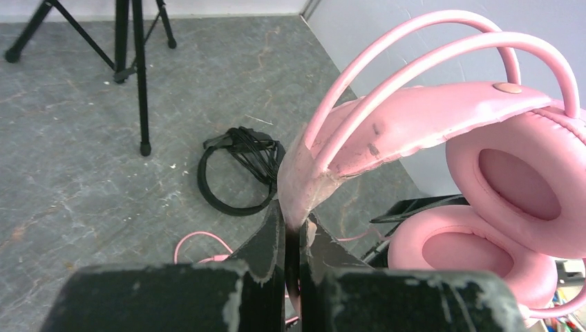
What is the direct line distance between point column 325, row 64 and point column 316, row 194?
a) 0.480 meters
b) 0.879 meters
b
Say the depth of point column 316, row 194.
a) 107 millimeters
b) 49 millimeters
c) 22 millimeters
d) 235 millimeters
a
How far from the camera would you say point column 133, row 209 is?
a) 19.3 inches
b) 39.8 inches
a
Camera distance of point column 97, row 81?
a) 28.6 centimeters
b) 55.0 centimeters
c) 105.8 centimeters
b
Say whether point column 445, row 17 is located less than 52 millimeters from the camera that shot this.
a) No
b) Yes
a
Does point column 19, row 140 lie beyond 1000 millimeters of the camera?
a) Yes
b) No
b
